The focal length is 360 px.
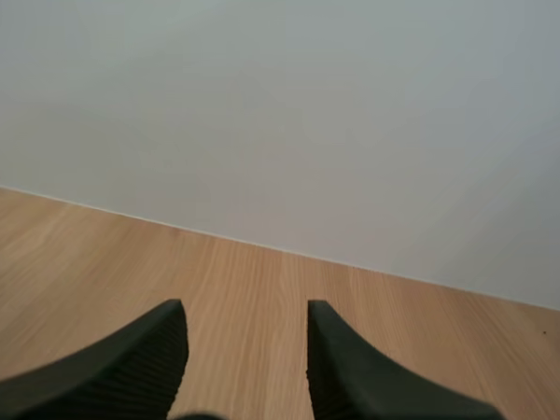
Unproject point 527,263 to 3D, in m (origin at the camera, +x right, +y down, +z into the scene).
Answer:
(0.310, 0.067, 0.441)

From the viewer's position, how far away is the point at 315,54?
1.141ft

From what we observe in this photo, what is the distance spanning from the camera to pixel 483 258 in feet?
1.447

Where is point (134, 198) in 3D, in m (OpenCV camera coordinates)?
(-0.173, -0.014, 0.435)

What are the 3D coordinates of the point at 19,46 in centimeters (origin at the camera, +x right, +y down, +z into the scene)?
(-25.7, -16.2, 36.3)

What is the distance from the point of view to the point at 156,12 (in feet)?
1.116

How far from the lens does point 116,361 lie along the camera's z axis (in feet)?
0.236

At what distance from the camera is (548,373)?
360mm

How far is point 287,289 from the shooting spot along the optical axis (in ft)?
1.277

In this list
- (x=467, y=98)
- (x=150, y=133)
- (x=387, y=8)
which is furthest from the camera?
(x=150, y=133)

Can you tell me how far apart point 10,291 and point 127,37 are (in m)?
0.252

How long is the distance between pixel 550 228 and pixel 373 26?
1.026 ft

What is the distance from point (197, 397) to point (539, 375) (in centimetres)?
34.0

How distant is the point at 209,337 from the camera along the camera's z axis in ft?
1.014

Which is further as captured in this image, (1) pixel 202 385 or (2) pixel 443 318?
(2) pixel 443 318

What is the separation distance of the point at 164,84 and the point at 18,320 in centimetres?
24.7

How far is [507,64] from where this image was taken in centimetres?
34.1

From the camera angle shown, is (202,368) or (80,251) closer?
(202,368)

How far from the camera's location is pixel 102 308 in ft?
1.018

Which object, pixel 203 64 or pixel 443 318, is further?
pixel 443 318

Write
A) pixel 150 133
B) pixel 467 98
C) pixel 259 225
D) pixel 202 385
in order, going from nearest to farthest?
pixel 202 385
pixel 467 98
pixel 150 133
pixel 259 225

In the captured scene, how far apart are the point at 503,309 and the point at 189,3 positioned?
0.497m

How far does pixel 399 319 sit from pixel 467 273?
0.134 meters
